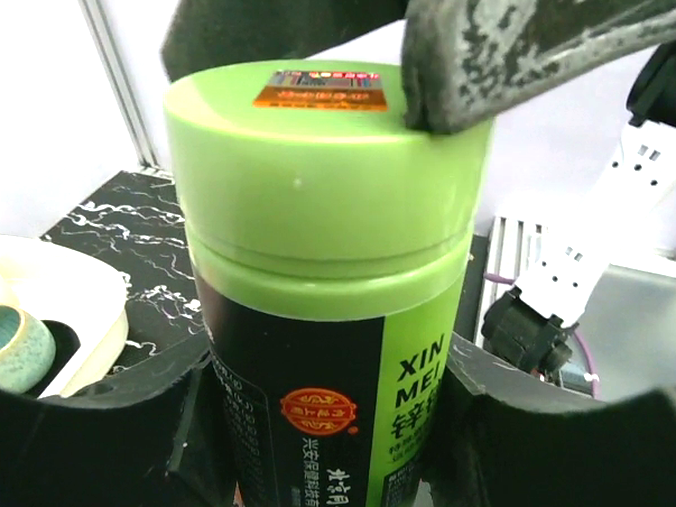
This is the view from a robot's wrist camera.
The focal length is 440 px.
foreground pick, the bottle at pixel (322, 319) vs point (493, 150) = The bottle at pixel (322, 319).
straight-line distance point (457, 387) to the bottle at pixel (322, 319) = 35 millimetres.
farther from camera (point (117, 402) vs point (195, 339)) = Point (195, 339).
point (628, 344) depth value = 585 millimetres.
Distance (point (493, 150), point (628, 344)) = 337 millimetres.
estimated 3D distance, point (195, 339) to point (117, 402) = 42 millimetres.
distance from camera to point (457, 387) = 83 millimetres.
